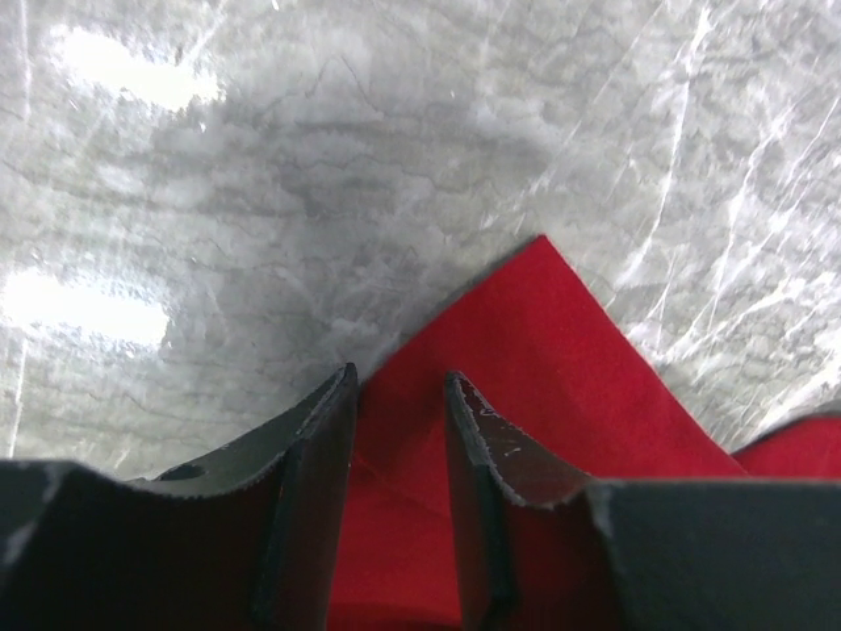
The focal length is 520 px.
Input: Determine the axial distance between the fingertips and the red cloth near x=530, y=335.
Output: 2 cm
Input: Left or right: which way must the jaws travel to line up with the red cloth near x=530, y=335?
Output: Right
